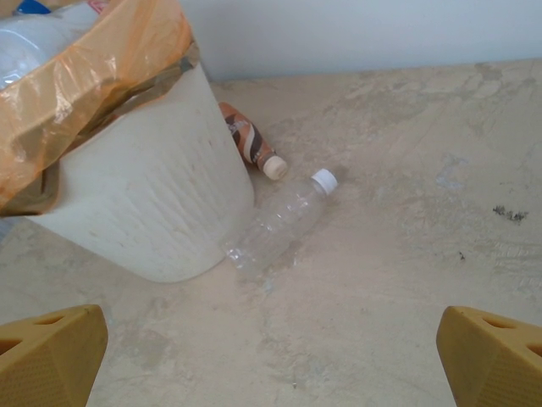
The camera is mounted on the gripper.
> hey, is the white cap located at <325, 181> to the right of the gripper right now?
yes
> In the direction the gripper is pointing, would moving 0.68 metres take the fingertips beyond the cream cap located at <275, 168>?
yes
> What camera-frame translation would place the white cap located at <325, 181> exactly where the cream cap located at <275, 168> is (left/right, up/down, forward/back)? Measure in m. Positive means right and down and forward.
-0.060, -0.022, +0.060
